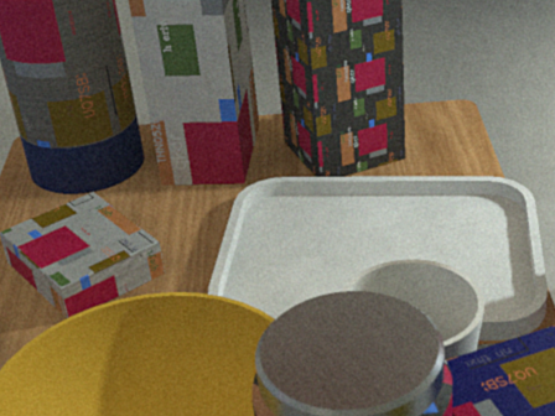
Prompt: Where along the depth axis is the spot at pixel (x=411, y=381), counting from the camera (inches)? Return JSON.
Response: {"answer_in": 15.0}

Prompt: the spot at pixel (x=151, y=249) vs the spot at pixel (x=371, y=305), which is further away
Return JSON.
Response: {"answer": "spot at pixel (x=151, y=249)"}

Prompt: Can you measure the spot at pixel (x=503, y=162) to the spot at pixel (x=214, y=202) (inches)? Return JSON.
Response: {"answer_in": 8.7}

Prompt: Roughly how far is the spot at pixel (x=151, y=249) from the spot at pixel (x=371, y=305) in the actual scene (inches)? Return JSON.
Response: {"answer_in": 11.0}

